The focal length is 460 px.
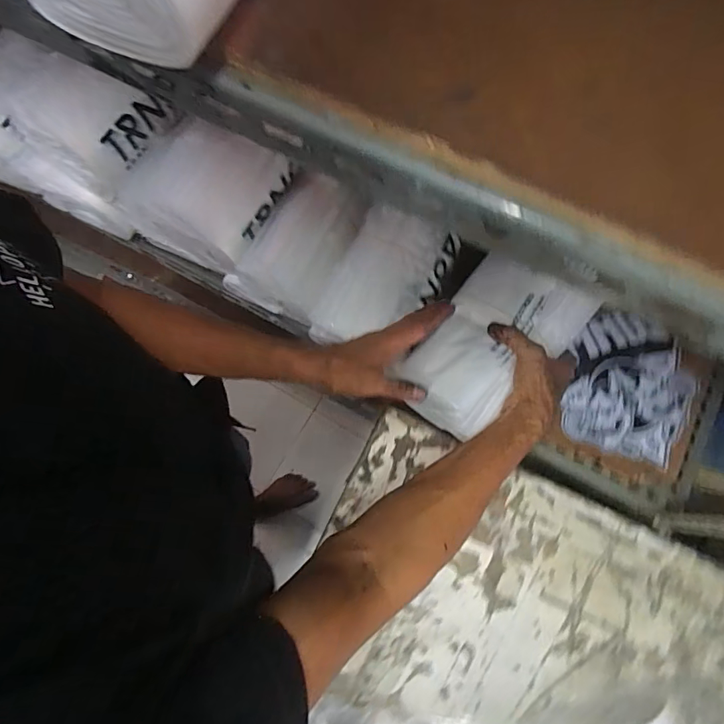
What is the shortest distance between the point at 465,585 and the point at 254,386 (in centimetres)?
99.5

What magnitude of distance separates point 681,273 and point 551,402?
0.264 meters

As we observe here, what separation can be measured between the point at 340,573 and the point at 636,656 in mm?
456

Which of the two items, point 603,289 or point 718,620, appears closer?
point 603,289

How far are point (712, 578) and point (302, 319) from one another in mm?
624

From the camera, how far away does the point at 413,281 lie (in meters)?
0.565

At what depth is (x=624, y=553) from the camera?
0.592 metres

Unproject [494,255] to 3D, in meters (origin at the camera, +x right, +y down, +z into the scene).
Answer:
(0.166, -0.135, 0.581)

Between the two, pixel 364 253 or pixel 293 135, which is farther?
pixel 364 253

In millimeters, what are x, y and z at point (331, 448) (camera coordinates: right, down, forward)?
(-93, 262, 1389)

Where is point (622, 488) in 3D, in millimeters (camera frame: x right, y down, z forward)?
(332, 162, 584)

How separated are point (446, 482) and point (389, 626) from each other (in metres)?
0.275

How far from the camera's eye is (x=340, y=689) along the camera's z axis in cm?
54.8

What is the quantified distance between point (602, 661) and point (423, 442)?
1.113ft

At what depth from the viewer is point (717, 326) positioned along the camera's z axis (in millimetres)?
244

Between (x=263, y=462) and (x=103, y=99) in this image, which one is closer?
(x=103, y=99)

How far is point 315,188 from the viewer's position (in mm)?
579

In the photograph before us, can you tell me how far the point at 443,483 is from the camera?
0.417m

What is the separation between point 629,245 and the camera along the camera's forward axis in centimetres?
23.4

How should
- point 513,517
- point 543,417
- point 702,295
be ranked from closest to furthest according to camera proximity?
point 702,295, point 543,417, point 513,517

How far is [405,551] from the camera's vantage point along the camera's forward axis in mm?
373

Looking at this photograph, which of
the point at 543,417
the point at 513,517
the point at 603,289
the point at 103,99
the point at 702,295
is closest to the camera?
the point at 702,295

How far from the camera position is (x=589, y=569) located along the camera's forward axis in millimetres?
587
